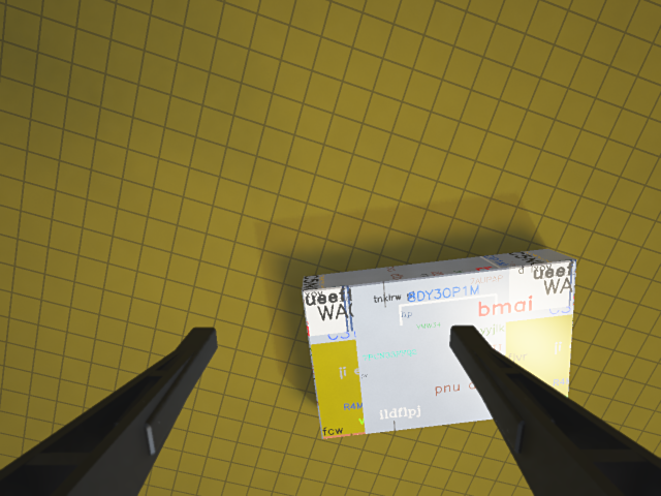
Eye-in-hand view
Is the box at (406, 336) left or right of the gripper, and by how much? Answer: 40 millimetres to the right
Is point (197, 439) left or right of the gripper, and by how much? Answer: 87 millimetres to the left
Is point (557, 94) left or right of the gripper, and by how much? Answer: 118 millimetres to the right
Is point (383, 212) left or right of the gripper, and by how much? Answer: 29 millimetres to the right
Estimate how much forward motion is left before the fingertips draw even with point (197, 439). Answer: 90 millimetres
